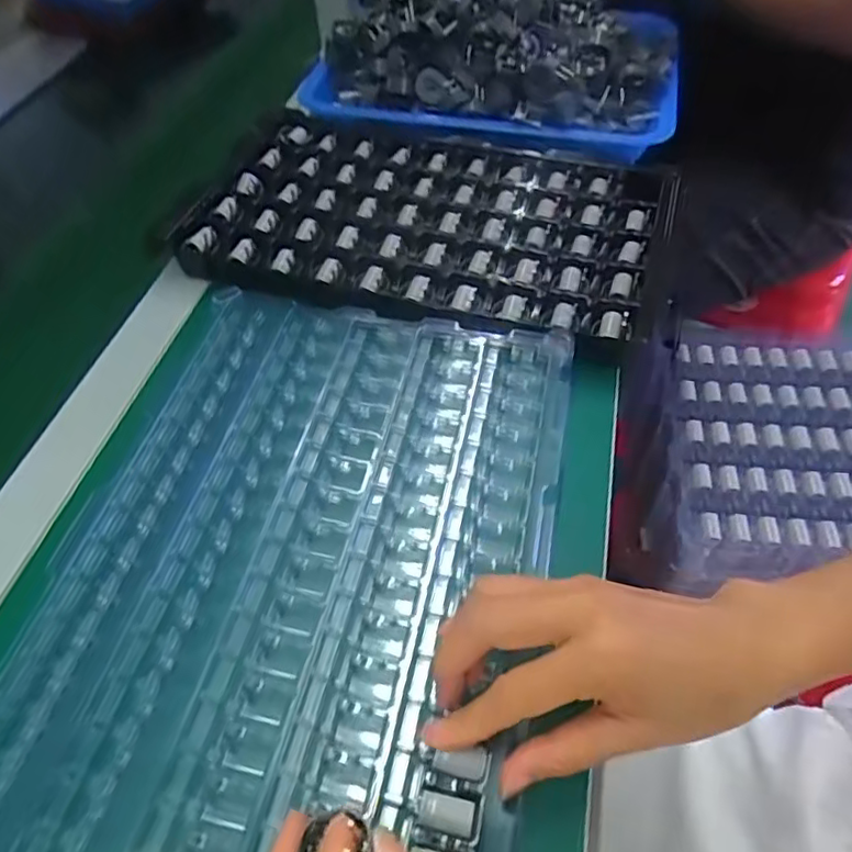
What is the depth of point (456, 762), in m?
0.263
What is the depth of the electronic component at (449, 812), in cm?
25.6
